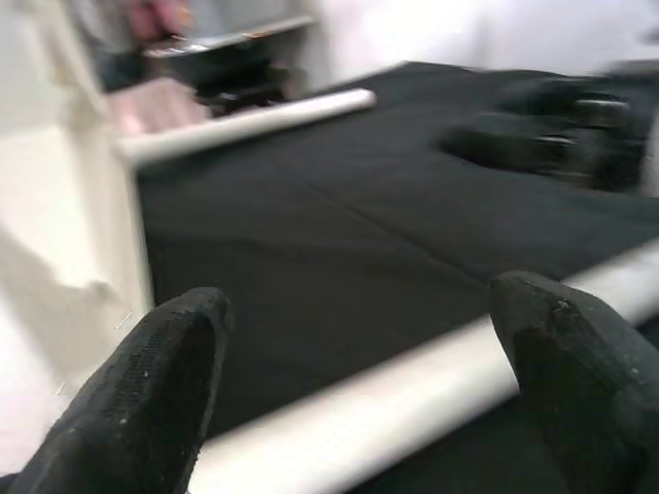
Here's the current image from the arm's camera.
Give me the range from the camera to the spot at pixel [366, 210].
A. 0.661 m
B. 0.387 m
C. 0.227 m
B.
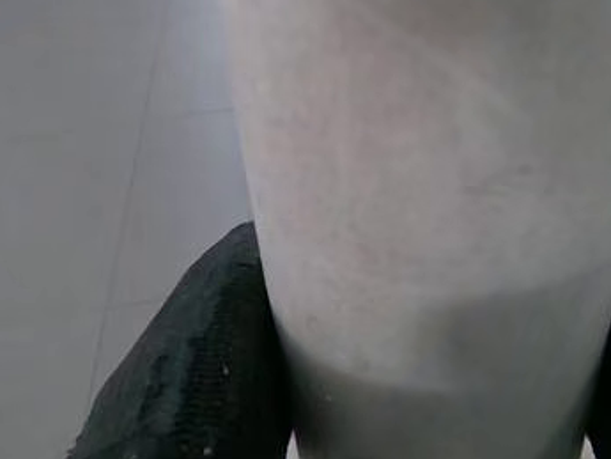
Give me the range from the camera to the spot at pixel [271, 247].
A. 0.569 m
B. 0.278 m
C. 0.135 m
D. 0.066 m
D.
